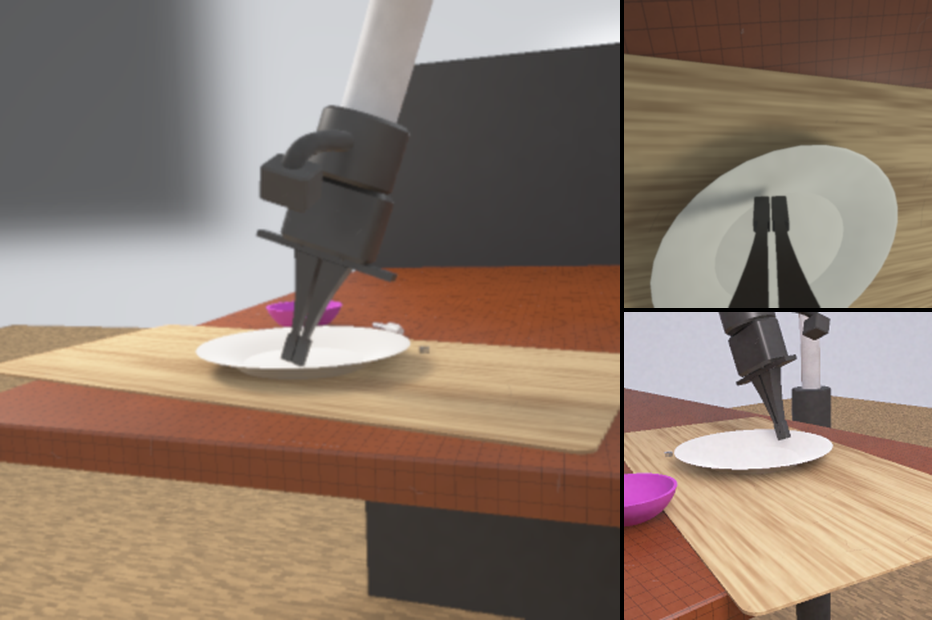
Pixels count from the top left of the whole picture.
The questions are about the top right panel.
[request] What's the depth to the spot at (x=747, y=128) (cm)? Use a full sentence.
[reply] Looking through the camera, the spot at (x=747, y=128) is about 14.7 centimetres away.
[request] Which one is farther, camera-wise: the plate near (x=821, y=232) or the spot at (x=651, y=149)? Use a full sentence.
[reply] Looking at the plate near (x=821, y=232) and the spot at (x=651, y=149), the one further back is the plate near (x=821, y=232).
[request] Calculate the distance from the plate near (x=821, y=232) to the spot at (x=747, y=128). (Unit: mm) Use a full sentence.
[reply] The distance separating the plate near (x=821, y=232) and the spot at (x=747, y=128) is roughly 106 millimetres.
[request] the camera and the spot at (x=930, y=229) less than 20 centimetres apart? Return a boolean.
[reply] false
